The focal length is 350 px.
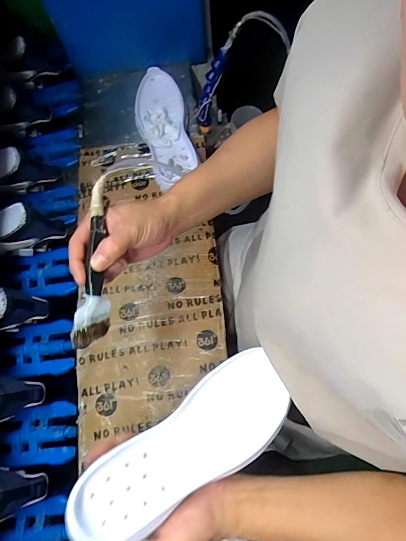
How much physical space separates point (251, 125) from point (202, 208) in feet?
0.432

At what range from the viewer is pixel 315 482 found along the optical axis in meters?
0.390

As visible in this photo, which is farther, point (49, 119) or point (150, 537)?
point (49, 119)

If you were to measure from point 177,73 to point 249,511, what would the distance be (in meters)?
0.779

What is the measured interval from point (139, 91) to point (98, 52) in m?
0.211

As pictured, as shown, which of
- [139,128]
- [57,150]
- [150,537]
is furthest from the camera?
[57,150]

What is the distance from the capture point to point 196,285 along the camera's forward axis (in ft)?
1.989

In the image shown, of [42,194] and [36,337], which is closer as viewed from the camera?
[36,337]

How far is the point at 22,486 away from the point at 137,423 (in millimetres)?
177

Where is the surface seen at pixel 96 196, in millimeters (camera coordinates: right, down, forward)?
(-114, -79, 379)

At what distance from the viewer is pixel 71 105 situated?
806 millimetres

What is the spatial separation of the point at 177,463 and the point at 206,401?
0.235 feet

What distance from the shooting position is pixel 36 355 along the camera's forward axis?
2.038ft

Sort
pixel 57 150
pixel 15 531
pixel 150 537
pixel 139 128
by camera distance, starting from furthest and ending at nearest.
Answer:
1. pixel 57 150
2. pixel 139 128
3. pixel 15 531
4. pixel 150 537

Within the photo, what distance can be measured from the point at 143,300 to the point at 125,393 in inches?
5.94

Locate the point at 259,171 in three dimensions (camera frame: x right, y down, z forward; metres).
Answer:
(0.072, -0.126, 0.452)

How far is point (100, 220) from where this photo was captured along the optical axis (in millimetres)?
377

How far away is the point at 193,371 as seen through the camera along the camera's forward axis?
1.831 feet

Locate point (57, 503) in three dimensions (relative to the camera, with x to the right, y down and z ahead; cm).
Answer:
(-22.4, 36.0, 54.8)

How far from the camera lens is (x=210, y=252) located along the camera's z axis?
624 millimetres

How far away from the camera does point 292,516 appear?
1.201ft

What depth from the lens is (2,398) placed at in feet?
1.678

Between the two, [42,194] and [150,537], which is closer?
[150,537]
